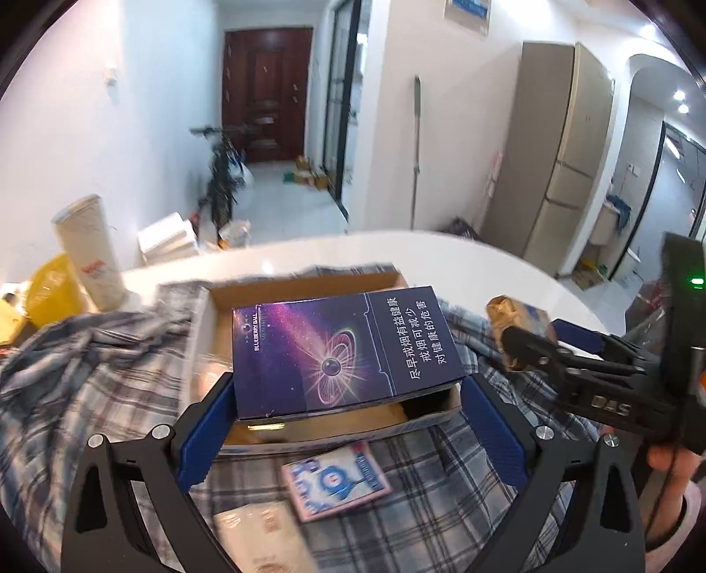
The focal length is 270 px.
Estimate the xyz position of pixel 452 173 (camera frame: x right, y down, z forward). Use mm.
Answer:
(624, -774, 1491)

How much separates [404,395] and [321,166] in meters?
3.190

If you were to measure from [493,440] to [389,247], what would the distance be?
0.431 m

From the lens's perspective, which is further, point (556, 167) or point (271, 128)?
point (271, 128)

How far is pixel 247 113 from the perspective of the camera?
2.930 metres

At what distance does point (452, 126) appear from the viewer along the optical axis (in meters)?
1.278

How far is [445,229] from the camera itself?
1.729 meters

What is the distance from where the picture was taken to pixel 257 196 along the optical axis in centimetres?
257.6

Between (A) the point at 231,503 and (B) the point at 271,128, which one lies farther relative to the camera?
(B) the point at 271,128

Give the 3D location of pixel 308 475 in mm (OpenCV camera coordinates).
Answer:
(-33, 134, 170)

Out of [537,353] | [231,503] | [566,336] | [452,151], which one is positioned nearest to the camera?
[537,353]

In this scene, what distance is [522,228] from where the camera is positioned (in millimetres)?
1461

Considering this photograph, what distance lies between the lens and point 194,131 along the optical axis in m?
1.320

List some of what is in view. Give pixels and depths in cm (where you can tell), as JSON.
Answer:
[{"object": "white round tabletop", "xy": [485, 264], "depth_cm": 48.3}, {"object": "whitish wrapped packet", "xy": [265, 533]}, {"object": "blue-and-white plaid shirt", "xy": [88, 375]}, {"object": "shallow open cardboard box", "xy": [308, 286], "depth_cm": 31.7}, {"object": "small pale blue-and-pink packet", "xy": [336, 479], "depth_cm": 17.0}]

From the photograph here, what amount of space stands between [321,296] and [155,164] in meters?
1.613

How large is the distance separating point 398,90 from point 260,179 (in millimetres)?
2387

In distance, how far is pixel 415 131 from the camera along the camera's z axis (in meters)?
1.257

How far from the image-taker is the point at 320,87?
98.28 inches
